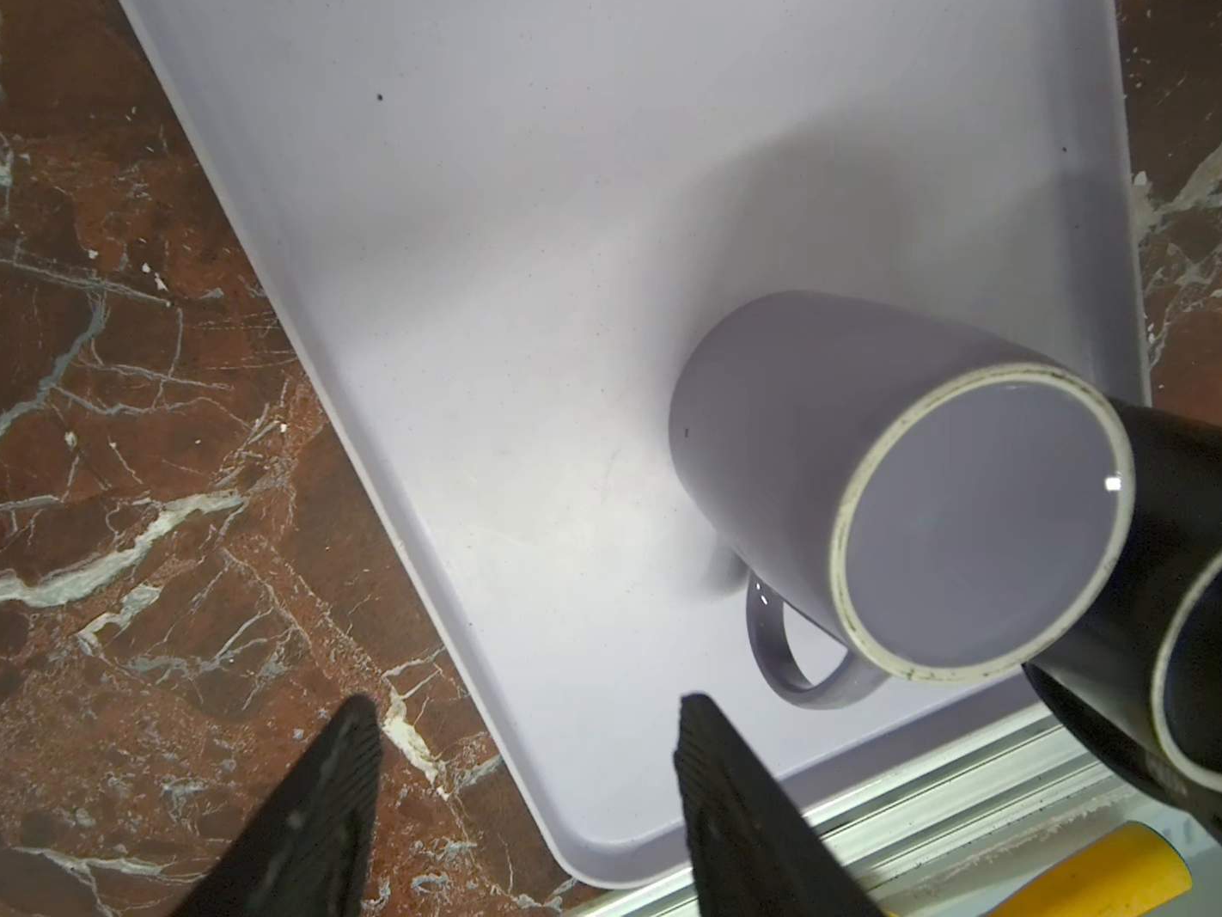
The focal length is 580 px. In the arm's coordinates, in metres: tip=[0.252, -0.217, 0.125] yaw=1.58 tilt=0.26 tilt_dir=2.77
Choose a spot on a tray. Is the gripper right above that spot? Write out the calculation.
Tray: pixel (512, 154)
Going straight down, the gripper lands at: (490, 475)
Error right in the picture: about 0.009 m
Error up in the picture: about 0.100 m
Picture right, in the arm's axes = (cos(yaw), sin(yaw)) = (cos(1.58), sin(1.58)) = (-0.009, 1.000)
Picture up, in the arm's axes = (-sin(yaw), cos(yaw)) = (-1.000, -0.009)
Move = error right * picture right + error up * picture up = 0.009 * (-0.009, 1.000) + 0.100 * (-1.000, -0.009) = (-0.100, 0.008) m
Target = tip + move = (0.252, -0.217) + (-0.100, 0.008) = (0.152, -0.209) m
Distance to move = sqrt((-0.100)^2 + 0.008^2) = 0.100 m
Lined up (within 0.02 m)? 0.100 >= 0.02, so no
